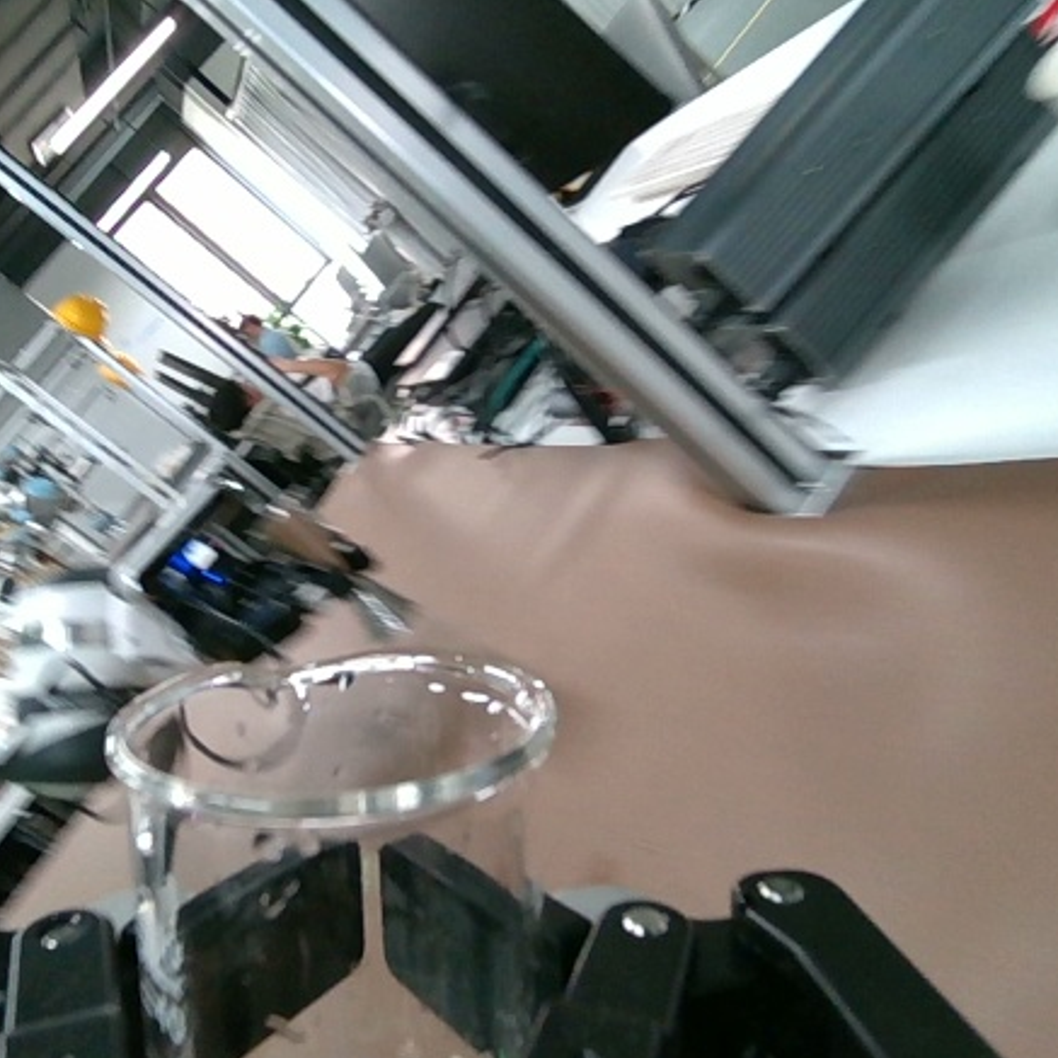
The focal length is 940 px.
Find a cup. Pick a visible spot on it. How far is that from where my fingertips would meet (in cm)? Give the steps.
Where the fingertips would meet: at (379, 829), depth ≈ 16.4 cm
Cup: at (342, 906), depth ≈ 9.9 cm
Forward = object depth − fingertip depth = 9.9 − 16.4 = -6.5 cm
Right of the fingertips ≈ 0.0 cm
Down from the fingertips ≈ -1.5 cm
Total distance = √(forward² + right² + down²) = √((-6.5)² + 0.0² + (-1.5)²) = 6.7 cm
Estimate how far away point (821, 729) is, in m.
0.39
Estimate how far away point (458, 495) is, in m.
1.03
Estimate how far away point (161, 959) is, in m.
0.10
